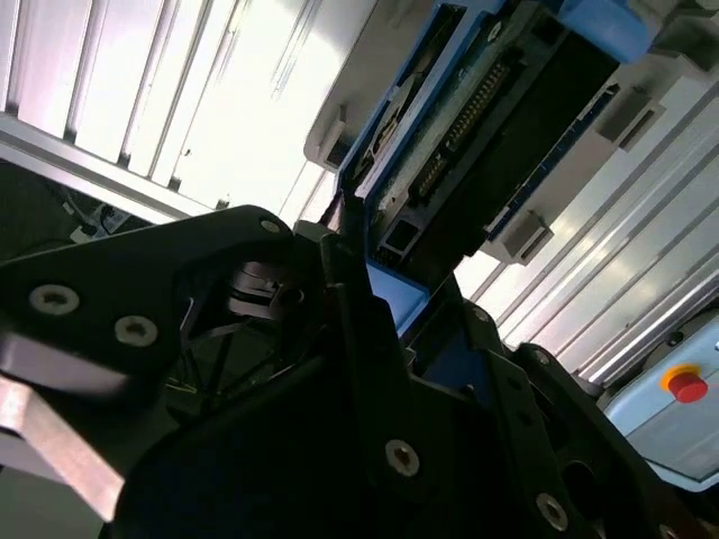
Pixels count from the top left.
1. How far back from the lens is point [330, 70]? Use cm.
31.1 centimetres
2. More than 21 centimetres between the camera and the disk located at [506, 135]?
no
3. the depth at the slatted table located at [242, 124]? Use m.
0.330 metres
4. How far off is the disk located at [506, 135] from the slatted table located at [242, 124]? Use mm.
262 millimetres
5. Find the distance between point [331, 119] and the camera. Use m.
0.322 metres
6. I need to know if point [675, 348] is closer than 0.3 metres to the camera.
no
